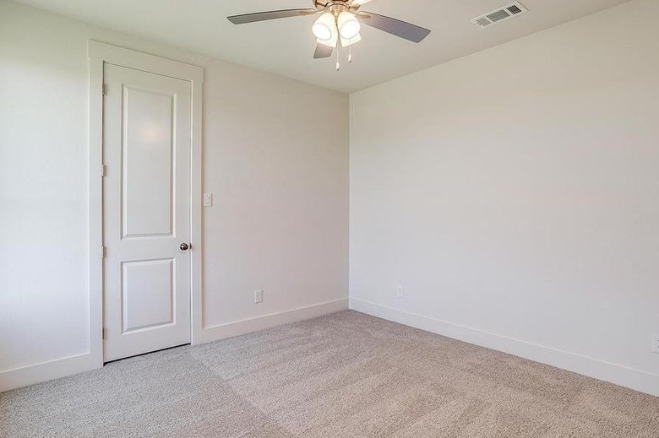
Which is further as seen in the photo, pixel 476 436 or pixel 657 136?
pixel 657 136

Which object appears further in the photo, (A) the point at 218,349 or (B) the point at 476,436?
(A) the point at 218,349

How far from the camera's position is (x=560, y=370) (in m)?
2.86

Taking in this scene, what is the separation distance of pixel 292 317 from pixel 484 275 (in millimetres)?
2036

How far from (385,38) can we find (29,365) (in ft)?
11.9

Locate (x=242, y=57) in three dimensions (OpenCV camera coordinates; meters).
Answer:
(-0.83, -1.53, 3.45)

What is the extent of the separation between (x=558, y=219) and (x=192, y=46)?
3.38 meters

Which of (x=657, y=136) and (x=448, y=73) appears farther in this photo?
(x=448, y=73)

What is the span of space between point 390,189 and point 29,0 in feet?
11.2

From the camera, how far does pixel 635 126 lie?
8.25ft

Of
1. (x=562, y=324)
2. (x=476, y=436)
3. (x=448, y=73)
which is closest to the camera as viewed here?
(x=476, y=436)

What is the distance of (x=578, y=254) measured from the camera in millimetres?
2801

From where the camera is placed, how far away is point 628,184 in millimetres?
2557

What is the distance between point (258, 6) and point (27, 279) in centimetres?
252

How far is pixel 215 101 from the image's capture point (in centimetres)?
349

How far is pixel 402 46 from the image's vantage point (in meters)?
3.16

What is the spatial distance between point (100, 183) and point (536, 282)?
3576mm

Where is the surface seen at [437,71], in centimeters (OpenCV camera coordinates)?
(108, -149, 365)

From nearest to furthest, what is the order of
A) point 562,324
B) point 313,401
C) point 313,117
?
point 313,401
point 562,324
point 313,117

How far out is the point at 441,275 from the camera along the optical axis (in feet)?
12.2

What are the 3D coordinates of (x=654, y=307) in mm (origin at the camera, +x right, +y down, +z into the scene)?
(2171, 589, 2483)

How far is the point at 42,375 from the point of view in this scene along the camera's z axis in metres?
2.68

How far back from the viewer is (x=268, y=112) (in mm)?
3855
